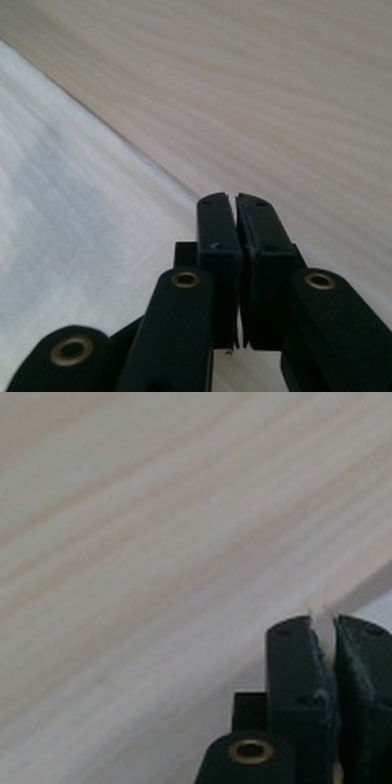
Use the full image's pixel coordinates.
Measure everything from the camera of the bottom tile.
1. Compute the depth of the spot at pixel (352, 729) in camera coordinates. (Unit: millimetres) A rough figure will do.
84
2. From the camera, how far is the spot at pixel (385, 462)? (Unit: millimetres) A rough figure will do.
197
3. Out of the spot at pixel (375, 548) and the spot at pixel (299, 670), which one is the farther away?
spot at pixel (375, 548)
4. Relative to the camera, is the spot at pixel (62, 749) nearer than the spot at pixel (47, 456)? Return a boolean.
True
